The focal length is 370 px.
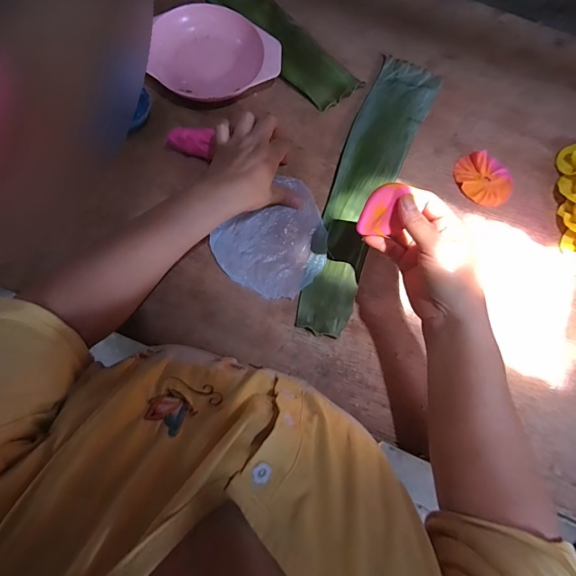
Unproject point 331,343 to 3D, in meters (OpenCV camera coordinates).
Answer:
(0.046, 0.057, 0.413)

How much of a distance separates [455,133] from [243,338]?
38.8 cm

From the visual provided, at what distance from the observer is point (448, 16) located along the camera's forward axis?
0.505 m

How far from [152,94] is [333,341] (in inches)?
14.63

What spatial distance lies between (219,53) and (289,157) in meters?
0.168

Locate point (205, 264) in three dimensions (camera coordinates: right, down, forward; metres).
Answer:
(-0.093, -0.029, 0.409)

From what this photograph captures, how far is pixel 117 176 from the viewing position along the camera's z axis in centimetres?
41.4

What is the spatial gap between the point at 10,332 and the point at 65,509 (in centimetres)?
13.3

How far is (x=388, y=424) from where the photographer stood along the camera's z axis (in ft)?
1.327

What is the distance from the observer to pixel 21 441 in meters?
0.212

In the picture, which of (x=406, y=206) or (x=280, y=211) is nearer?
(x=406, y=206)

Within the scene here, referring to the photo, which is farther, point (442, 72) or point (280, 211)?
point (442, 72)

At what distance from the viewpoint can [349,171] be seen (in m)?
0.448

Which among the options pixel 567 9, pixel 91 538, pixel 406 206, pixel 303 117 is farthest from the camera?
pixel 567 9

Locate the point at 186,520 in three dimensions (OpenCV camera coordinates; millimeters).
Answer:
(-54, 118, 209)

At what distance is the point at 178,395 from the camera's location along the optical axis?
0.913 feet

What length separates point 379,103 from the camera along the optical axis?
0.468 meters

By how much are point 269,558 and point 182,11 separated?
1.806 ft

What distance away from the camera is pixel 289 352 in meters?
0.406

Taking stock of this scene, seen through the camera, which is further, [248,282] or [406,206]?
[248,282]

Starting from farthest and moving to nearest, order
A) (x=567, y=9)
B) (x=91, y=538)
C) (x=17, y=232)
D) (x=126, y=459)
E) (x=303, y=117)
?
1. (x=567, y=9)
2. (x=303, y=117)
3. (x=17, y=232)
4. (x=126, y=459)
5. (x=91, y=538)

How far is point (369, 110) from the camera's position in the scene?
0.465 meters

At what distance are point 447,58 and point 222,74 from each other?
0.331m
